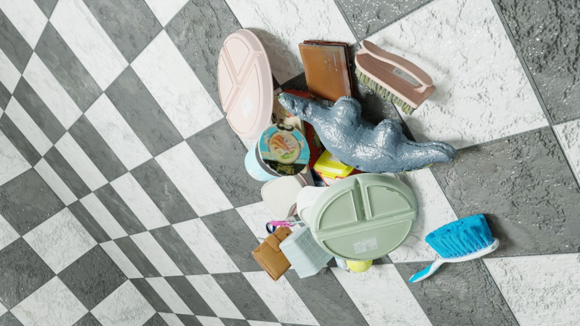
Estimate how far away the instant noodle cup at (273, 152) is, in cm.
101.5
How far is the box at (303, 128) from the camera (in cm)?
105.3
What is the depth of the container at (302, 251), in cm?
131.9
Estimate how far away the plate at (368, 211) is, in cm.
101.8
